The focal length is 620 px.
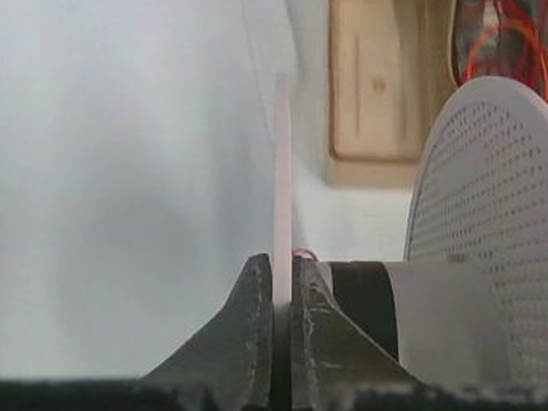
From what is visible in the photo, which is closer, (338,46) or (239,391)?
(239,391)

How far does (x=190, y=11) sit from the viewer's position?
1.469 ft

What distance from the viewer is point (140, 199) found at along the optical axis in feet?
1.34

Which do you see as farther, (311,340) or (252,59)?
(252,59)

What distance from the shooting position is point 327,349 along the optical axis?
0.09 metres

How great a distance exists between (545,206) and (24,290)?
1.095 feet

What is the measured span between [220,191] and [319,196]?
0.07m

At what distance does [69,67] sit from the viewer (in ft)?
1.42

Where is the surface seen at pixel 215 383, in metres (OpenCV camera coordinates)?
(-0.007, 0.023, 0.080)

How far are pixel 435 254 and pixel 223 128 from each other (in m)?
0.23

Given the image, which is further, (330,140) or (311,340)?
(330,140)

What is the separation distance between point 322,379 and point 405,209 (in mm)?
339

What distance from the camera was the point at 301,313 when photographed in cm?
11.0

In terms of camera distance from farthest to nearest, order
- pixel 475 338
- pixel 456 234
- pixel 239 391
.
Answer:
pixel 456 234 > pixel 475 338 > pixel 239 391

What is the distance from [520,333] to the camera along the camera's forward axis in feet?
0.52

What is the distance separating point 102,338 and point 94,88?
0.555 ft

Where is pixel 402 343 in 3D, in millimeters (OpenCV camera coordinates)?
(36, 39, 174)

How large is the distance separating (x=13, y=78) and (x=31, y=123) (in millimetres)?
36

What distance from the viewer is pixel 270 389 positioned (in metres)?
0.08

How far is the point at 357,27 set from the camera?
44.6 centimetres

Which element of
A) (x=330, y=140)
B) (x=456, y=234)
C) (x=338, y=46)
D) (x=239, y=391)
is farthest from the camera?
(x=338, y=46)

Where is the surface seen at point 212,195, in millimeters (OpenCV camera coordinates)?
(-40, -7, 410)

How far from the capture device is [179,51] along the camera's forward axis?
439 millimetres
